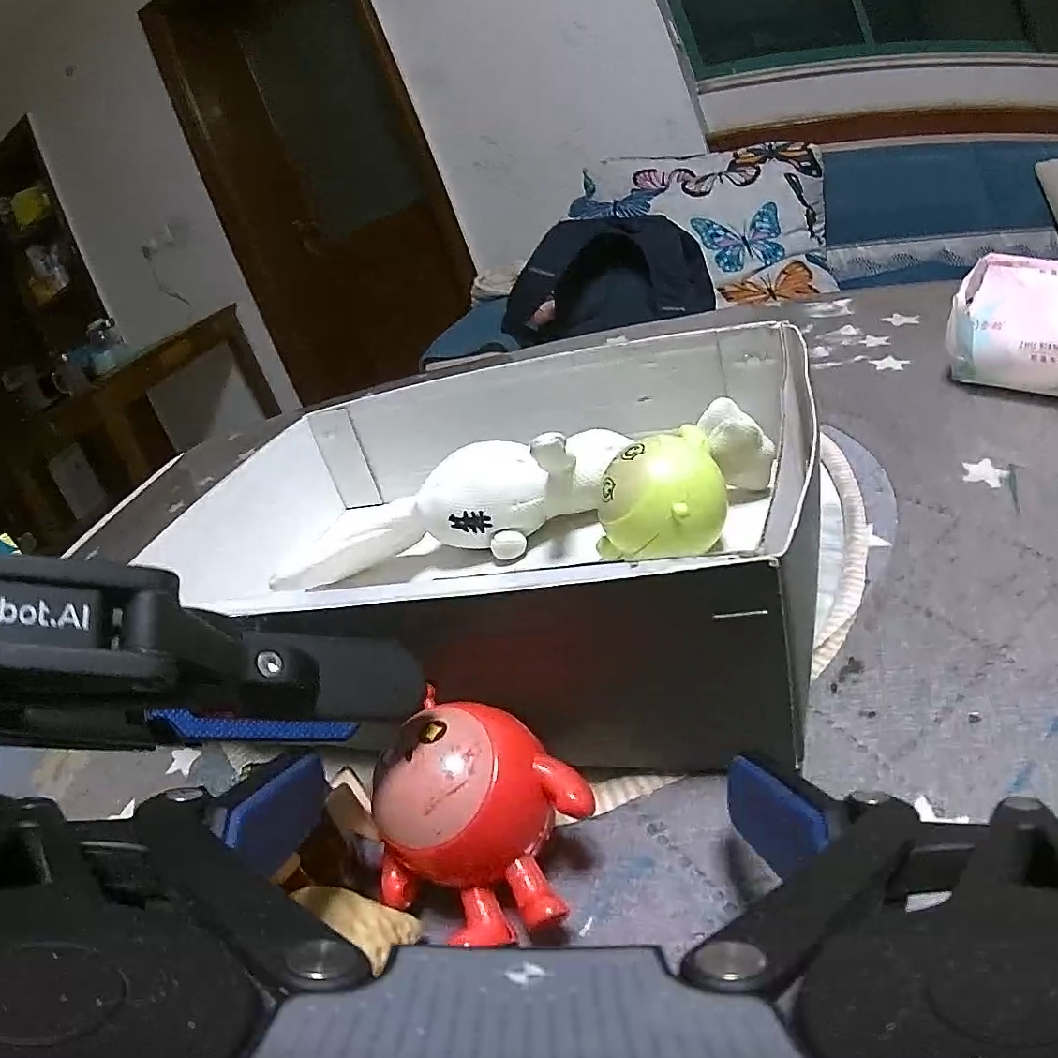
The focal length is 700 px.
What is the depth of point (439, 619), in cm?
17.9
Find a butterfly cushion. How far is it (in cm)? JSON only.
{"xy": [756, 207], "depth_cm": 135.2}
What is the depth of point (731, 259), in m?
1.392
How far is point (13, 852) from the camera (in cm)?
6.6
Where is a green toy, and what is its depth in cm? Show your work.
Pixel: (663, 503)
Edges: (599, 497), (725, 486)
Span in the image = √((725 - 599)² + (497 - 486)²) = 126 px
Real span ≈ 4.5 cm
Distance = focal length × real span / span in the image = 700 × 4.5 / 126 = 25.0 cm
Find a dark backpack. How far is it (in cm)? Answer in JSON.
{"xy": [605, 271], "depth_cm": 124.2}
